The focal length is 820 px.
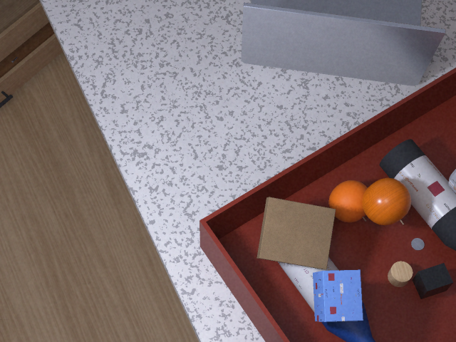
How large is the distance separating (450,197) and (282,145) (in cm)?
32.6

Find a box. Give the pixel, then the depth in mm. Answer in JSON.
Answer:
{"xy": [338, 296], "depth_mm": 1274}

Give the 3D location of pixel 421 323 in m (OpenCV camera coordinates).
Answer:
(0.332, 0.261, 1.412)

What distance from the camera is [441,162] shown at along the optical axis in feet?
5.086

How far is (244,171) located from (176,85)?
23.0cm

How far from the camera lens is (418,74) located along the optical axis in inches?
62.01

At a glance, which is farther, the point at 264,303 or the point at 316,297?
the point at 264,303

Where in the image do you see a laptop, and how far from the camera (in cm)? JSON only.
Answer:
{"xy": [340, 38], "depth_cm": 148.5}

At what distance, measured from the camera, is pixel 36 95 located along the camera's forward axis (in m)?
2.466

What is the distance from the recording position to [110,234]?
2.275 m

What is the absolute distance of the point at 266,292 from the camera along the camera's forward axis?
4.692 ft

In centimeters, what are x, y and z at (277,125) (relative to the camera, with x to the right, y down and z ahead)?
(9.5, -8.8, 158.2)

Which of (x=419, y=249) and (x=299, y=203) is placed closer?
(x=299, y=203)

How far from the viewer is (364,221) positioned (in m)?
1.494

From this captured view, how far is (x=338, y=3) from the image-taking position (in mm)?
1698

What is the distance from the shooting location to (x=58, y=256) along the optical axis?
2.243 meters

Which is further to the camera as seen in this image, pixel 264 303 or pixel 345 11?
pixel 345 11

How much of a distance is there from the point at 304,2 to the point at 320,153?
1.375ft

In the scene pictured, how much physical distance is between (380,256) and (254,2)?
1.937 ft
